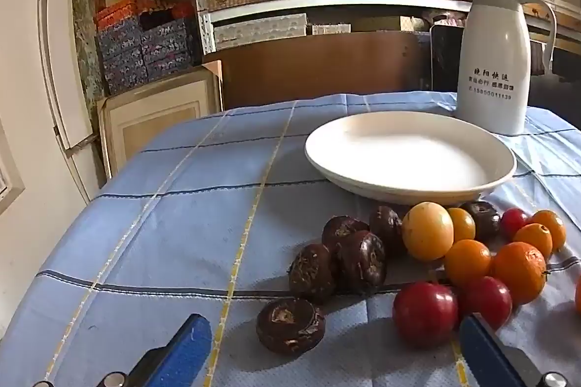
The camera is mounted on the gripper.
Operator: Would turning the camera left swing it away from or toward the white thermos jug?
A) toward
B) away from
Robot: B)
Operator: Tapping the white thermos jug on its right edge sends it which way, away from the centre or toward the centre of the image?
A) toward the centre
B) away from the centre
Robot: A)
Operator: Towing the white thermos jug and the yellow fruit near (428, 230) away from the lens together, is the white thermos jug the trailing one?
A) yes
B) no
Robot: B)
